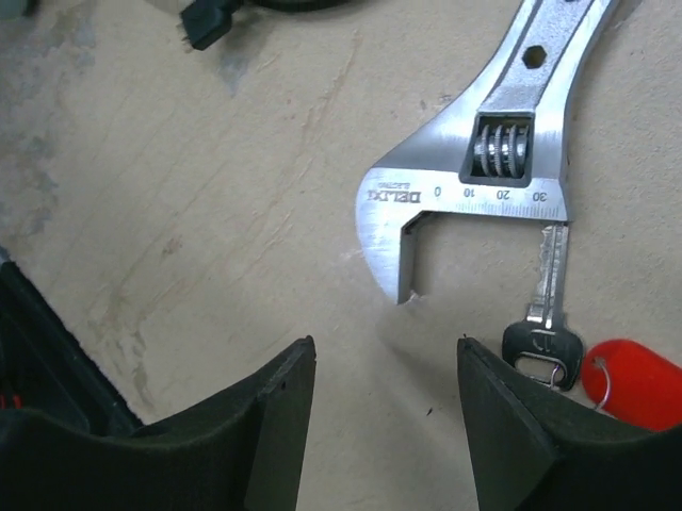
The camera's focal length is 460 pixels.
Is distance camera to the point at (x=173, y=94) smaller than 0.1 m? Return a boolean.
false
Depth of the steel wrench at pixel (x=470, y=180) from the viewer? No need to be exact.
0.13 m
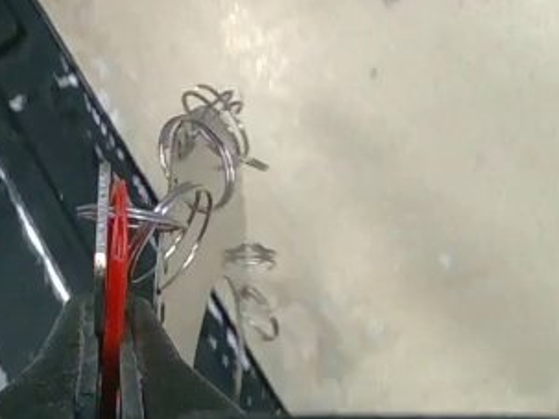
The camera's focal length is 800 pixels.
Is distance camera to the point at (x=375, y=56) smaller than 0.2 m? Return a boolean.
false
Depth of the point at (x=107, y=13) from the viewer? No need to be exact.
0.43 m
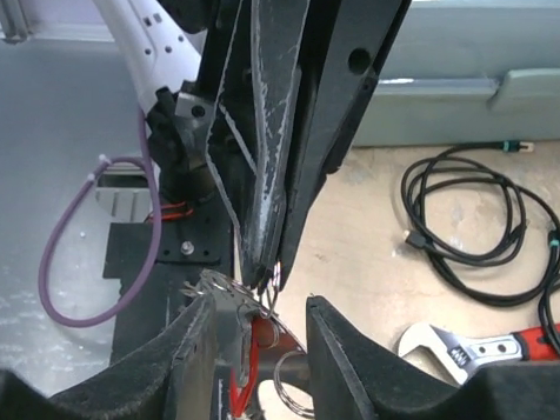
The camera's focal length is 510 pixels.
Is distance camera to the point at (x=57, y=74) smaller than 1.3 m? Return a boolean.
true
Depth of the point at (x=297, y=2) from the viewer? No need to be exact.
0.17 m
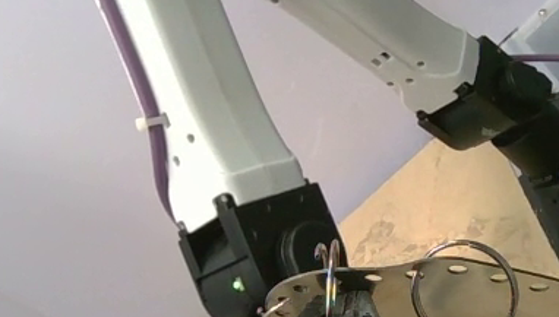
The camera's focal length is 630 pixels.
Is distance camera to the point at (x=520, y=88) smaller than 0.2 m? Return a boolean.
false
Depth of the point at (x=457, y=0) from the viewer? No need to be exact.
0.78 m
